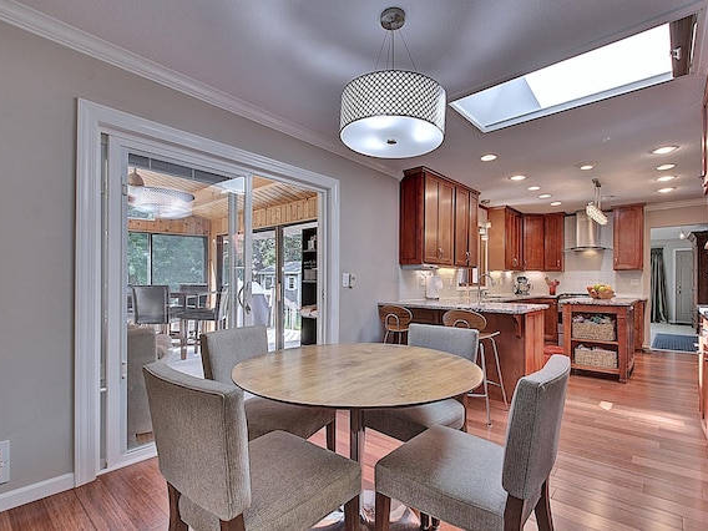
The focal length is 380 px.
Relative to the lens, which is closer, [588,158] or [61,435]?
[61,435]

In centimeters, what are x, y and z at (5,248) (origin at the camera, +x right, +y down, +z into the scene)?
(-165, -8, 185)

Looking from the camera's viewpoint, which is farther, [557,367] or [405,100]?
[405,100]

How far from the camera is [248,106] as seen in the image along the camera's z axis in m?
2.77

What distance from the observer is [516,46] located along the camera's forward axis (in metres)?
2.00

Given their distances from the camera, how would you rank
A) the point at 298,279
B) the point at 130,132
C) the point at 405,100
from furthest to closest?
the point at 298,279 > the point at 130,132 > the point at 405,100

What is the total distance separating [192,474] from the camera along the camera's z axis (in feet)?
3.52

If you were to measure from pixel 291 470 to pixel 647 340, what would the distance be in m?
6.66

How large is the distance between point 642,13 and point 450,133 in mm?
1549

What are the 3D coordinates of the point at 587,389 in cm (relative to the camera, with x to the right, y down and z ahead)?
(239, 127, 386)

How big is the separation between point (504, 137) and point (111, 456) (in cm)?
361

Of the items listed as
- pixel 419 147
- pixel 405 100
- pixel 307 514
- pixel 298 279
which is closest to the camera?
pixel 307 514

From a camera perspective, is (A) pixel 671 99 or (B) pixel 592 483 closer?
(B) pixel 592 483

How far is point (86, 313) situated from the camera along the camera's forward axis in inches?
81.0

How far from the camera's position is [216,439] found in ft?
3.28

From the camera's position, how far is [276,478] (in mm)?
1227

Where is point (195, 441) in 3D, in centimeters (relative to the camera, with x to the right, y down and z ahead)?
(-43, 48, 104)

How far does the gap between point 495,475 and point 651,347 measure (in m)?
6.67

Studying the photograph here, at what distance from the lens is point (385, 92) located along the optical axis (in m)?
1.55

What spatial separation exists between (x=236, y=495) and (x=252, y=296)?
211 cm

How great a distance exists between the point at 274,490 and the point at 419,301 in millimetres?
3612

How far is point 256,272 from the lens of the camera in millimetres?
3639

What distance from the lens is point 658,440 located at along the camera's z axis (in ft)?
8.63
